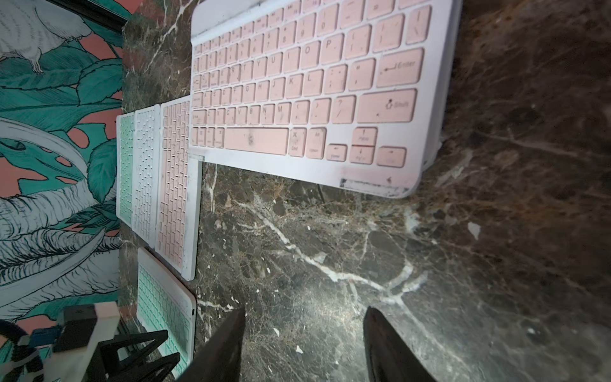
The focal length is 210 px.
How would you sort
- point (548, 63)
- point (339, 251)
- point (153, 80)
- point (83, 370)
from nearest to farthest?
point (548, 63) → point (339, 251) → point (83, 370) → point (153, 80)

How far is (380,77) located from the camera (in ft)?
0.361

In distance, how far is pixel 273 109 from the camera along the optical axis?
163 millimetres

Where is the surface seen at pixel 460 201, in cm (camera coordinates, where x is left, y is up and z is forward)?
(-8.6, -0.2, 11.7)

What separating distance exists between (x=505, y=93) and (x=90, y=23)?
834 mm

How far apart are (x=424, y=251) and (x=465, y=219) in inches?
1.06

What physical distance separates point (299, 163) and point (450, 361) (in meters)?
0.140

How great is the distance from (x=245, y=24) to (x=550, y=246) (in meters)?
0.242

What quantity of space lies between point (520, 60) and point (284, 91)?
129mm

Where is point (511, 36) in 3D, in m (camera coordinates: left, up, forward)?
(-0.102, 0.072, 0.104)

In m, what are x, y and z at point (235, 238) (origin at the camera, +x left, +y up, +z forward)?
(0.076, -0.046, 0.245)

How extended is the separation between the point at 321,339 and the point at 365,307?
2.00 inches

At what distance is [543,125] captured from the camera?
98 millimetres

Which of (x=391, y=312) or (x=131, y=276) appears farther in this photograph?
(x=131, y=276)

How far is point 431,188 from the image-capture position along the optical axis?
125mm

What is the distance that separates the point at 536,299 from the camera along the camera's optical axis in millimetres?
99

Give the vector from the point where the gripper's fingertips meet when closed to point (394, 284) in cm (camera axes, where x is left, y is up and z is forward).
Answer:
(-5.9, -0.3, 4.3)

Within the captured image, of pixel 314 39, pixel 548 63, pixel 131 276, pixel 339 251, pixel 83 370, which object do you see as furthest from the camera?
pixel 131 276

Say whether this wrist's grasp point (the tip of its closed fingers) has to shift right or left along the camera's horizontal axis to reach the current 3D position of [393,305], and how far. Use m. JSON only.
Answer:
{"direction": "right", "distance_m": 0.058}

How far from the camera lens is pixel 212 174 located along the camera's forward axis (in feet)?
0.918

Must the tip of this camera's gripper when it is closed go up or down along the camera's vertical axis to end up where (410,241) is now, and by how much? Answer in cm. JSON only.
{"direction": "up", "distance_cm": 2.4}

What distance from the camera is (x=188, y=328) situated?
0.319 m

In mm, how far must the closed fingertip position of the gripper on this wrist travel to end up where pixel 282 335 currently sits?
128

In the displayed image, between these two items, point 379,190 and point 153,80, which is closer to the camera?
point 379,190

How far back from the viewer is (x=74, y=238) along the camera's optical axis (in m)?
0.547

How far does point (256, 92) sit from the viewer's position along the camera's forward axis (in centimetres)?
17.6

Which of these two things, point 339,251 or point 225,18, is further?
point 225,18
